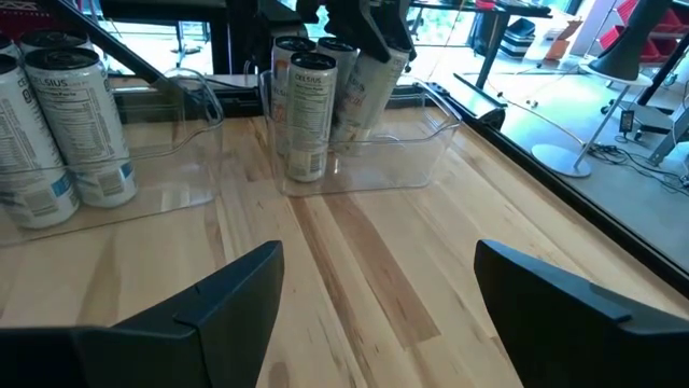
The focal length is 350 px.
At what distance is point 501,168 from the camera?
594 millimetres

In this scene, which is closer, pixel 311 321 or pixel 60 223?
pixel 311 321

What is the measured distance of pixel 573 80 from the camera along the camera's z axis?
411.3cm

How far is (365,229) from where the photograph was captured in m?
0.429

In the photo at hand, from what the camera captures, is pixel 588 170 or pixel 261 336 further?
pixel 588 170

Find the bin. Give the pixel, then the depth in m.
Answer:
(371, 169), 0.487 m

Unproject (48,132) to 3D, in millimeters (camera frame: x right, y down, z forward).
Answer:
(-279, -58, 318)

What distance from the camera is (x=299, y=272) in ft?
1.193

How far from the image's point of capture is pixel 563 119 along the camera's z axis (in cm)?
320.6

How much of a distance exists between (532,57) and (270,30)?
4340mm

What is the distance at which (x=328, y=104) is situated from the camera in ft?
1.362

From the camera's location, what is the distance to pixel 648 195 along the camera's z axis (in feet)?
8.022

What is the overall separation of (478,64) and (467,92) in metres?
3.196

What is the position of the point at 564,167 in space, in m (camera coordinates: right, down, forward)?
(1.576, -0.200, 2.539)

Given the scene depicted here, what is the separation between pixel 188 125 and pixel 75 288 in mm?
309

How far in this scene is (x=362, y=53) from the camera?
400 millimetres

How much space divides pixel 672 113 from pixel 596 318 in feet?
15.357

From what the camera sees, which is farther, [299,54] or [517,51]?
[517,51]
